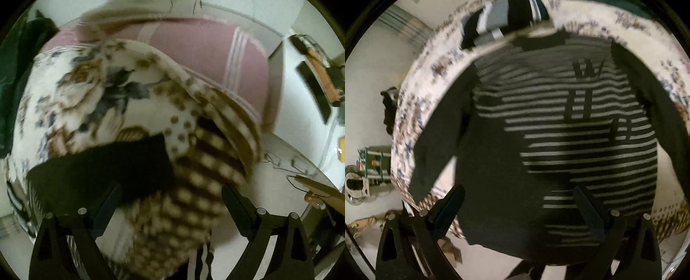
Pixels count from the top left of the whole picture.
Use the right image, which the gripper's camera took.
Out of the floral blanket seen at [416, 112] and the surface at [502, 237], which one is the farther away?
That's the floral blanket seen at [416, 112].
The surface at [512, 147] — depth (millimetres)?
247 mm, roughly.
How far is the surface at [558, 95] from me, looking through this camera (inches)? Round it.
It's about 9 in away.
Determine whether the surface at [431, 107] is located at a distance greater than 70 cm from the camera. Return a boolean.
False
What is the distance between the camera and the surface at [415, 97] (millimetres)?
Looks like 423 mm.
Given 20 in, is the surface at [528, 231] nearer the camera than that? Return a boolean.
True
